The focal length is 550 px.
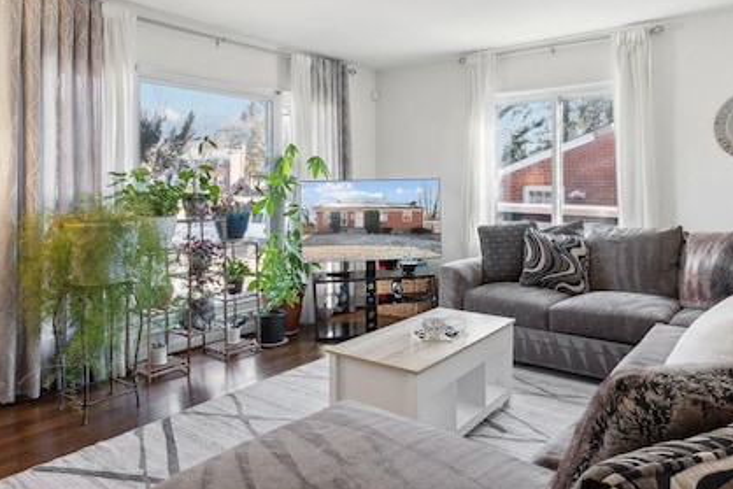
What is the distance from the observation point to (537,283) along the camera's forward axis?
156 inches

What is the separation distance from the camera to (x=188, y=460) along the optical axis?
2.66 metres

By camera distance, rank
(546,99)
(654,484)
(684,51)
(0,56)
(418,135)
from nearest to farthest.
1. (654,484)
2. (0,56)
3. (684,51)
4. (546,99)
5. (418,135)

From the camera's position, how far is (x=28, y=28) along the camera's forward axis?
323cm

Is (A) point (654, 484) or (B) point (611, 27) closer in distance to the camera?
(A) point (654, 484)

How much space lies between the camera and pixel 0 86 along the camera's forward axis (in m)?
3.23

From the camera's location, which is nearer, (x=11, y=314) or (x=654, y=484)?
(x=654, y=484)

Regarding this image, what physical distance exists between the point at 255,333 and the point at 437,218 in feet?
5.95

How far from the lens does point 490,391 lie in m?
3.20

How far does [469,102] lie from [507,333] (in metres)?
2.73

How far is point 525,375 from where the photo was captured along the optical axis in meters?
3.64

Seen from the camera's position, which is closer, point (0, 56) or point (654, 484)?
point (654, 484)

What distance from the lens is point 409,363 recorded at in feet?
8.09

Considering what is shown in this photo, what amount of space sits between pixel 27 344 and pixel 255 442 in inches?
95.0

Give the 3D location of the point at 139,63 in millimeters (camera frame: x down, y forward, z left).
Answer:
(-1313, 3950, 1634)

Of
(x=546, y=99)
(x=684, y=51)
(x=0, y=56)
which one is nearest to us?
(x=0, y=56)

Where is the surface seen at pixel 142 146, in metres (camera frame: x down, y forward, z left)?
(-0.74, 4.13, 1.66)

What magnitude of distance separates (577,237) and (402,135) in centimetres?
238

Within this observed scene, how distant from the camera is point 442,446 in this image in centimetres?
162

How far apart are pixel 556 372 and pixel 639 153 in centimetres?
186

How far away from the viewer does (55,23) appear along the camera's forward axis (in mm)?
3324

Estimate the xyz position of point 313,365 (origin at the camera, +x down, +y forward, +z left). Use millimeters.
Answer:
(841, 3998, 367)

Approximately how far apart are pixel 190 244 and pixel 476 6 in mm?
2642
